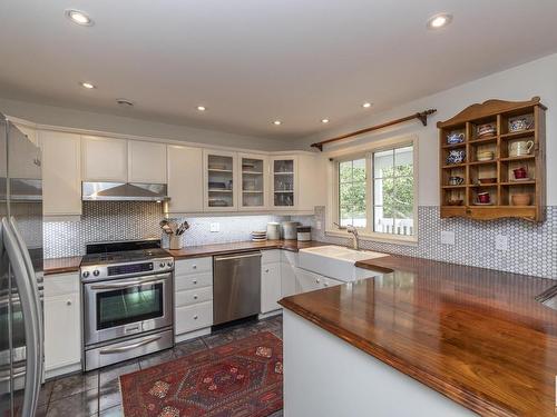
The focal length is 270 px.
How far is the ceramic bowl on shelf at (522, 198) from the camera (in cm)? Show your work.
Edge pixels: (511, 199), (531, 199)
True size ≈ 13.3 cm
Size in the image = 531 − 511 = 20 px
Distance = focal length × true size ÷ size in the image = 270 × 13.3 ÷ 20 = 179.6 cm
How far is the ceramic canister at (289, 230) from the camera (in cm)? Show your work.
Edge pixels: (290, 221), (290, 240)
True size ≈ 28.0 cm
Size in the image = 240 − 221 = 19 px
Distance = focal length × true size ÷ size in the image = 270 × 28.0 ÷ 19 = 397.9 cm
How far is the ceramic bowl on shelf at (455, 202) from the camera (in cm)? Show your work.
Edge pixels: (447, 202), (463, 202)
True size ≈ 13.1 cm
Size in the image = 463 − 447 = 16 px
Distance = focal length × true size ÷ size in the image = 270 × 13.1 ÷ 16 = 221.1 cm
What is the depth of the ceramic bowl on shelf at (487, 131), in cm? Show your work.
Edge pixels: (476, 131), (496, 128)
True size ≈ 14.9 cm
Size in the image = √((496 − 476)² + (131 − 128)²) = 20 px
Distance = focal length × true size ÷ size in the image = 270 × 14.9 ÷ 20 = 201.2 cm
